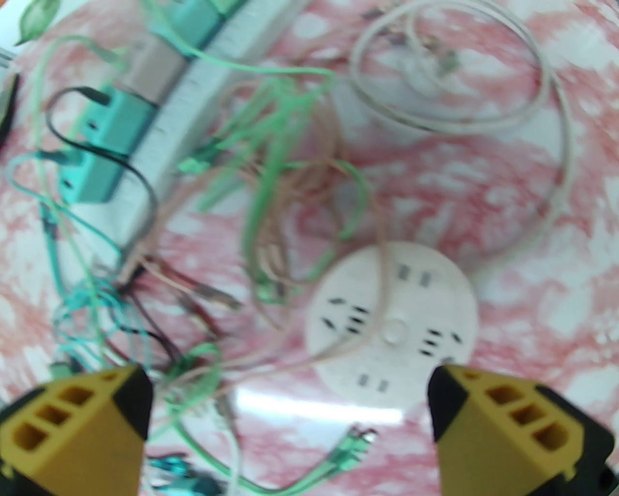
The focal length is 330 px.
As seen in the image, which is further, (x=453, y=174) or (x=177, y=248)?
(x=177, y=248)

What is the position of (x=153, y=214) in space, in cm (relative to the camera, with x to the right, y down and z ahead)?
(-10.3, -1.6, 22.9)

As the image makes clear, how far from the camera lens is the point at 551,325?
16.2cm

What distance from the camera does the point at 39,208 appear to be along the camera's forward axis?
0.294m

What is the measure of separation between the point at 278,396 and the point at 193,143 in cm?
19.2

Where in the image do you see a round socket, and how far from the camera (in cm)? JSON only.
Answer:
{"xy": [391, 319], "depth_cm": 16.8}

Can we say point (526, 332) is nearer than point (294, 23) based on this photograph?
Yes

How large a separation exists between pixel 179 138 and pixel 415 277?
17.5 centimetres

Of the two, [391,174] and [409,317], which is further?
[391,174]

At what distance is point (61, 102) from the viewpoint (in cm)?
29.8

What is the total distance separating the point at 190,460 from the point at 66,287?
0.700ft

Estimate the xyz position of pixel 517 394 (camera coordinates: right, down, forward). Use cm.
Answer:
(6.2, 4.3, 6.2)

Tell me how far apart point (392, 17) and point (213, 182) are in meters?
0.188

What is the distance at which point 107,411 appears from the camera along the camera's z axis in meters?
0.064

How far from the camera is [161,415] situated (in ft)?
0.772

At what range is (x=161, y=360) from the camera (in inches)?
9.37

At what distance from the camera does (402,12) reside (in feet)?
0.619

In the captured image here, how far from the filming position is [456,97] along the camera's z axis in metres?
0.188
